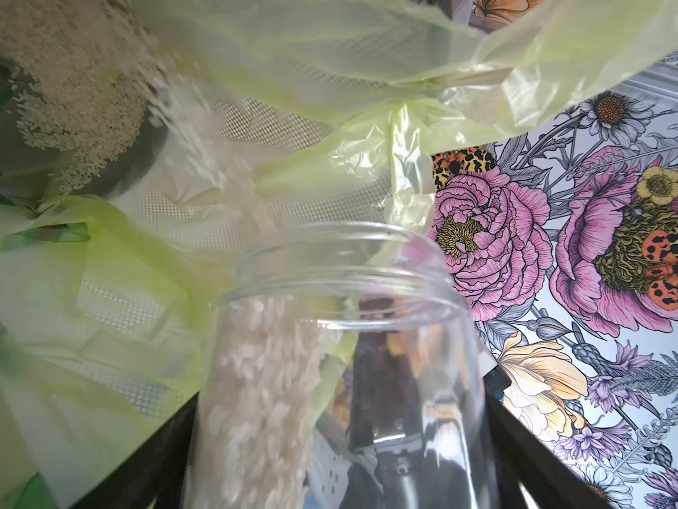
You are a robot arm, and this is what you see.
Query: Please tell me the depth of the spot at pixel x=553, y=87 as seen from the camera.
Result: The z-distance from the camera to the spot at pixel x=553, y=87 is 11.2 cm.
Query: How far back from the lens is the spot at pixel x=196, y=434?
Result: The picture puts the spot at pixel x=196, y=434 at a depth of 7.2 cm.
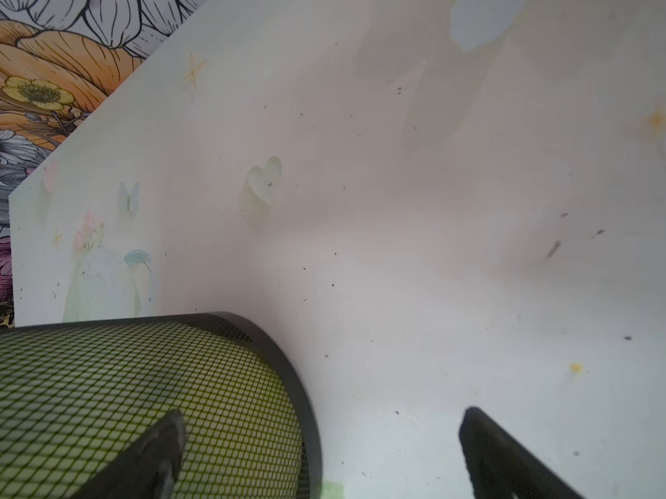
Query: Please tell me the depth of the spot at pixel x=555, y=482 as seen from the camera.
Result: The z-distance from the camera to the spot at pixel x=555, y=482 is 6.4 cm.
Query: How far back from the lens is the spot at pixel x=99, y=65?
Result: The picture puts the spot at pixel x=99, y=65 at a depth of 30.2 cm.
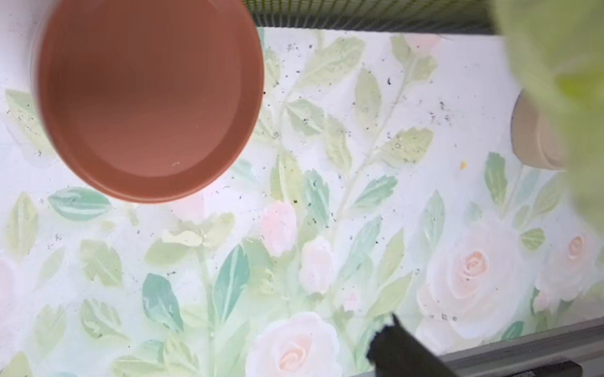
Query: Please tell me the depth of the spot at pixel x=43, y=308 as seen from the camera.
Result: The z-distance from the camera to the spot at pixel x=43, y=308 is 23.5 cm.
Query: How far back from the lens is the spot at pixel x=252, y=116?
Result: The picture puts the spot at pixel x=252, y=116 at a depth of 15.4 cm.
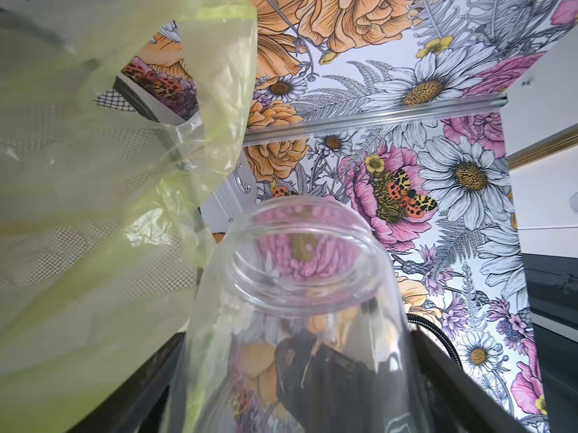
Query: Please tell me the depth of the spot at pixel x=293, y=64 as seen from the camera.
Result: The z-distance from the camera to the spot at pixel x=293, y=64 is 53.3 cm.
Query: How far back from the lens is the spot at pixel x=473, y=213?
Result: The picture puts the spot at pixel x=473, y=213 at a depth of 71.9 cm.
